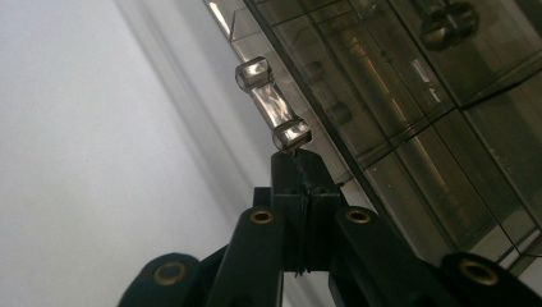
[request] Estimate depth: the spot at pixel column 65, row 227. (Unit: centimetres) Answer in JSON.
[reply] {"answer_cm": 11.8}
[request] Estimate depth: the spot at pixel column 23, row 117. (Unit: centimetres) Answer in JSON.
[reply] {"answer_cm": 12.5}
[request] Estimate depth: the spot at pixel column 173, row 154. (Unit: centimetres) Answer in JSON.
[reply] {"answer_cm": 13.6}
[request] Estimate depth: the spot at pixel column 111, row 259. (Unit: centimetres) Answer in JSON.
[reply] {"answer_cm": 11.9}
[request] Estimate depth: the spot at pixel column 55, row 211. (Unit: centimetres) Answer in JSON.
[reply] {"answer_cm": 11.9}
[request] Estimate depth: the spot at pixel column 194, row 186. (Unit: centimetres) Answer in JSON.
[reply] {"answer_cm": 13.4}
